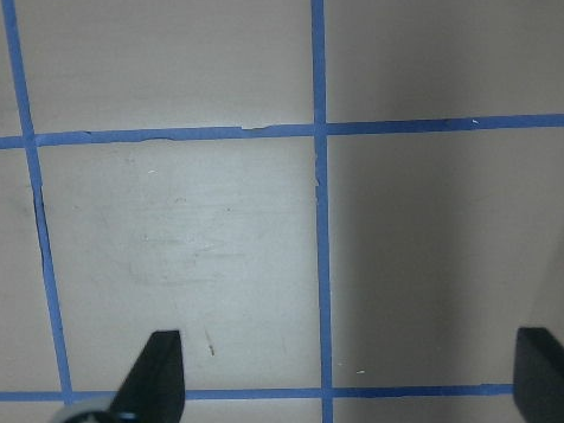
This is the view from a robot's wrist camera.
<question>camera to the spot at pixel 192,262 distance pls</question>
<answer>477 millimeters</answer>
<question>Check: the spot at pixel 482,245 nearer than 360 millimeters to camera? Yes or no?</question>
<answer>No</answer>
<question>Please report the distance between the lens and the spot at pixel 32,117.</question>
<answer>457 millimeters</answer>
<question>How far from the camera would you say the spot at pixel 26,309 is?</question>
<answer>500 millimeters</answer>
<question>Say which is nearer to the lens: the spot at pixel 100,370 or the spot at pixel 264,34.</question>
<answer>The spot at pixel 264,34</answer>
